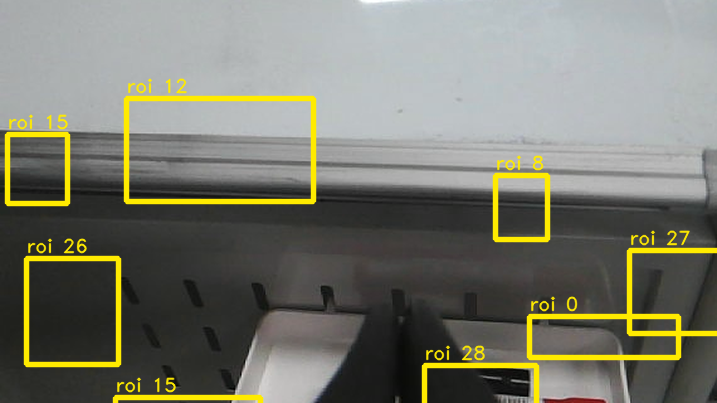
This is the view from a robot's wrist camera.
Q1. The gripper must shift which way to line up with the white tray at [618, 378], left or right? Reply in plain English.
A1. The side of the gripper that the white tray at [618, 378] is on is the right.

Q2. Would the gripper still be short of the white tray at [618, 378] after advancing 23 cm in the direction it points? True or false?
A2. False

